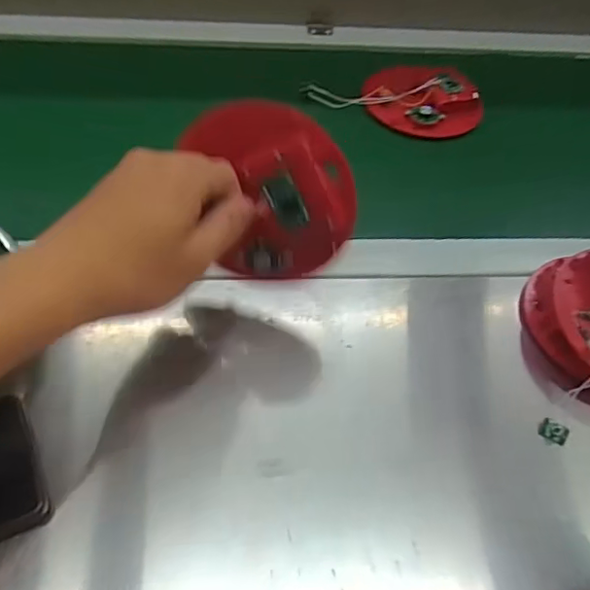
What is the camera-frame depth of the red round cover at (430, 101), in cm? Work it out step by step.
Edges: (363, 104), (483, 104)
Actual span across the view ≈ 12.5 cm
Span in pixels = 483 - 363 = 120 px
Focal length ≈ 560 px
Depth = focal length * actual span / span in pixels = 560 * 12.5 / 120 = 58.3 cm
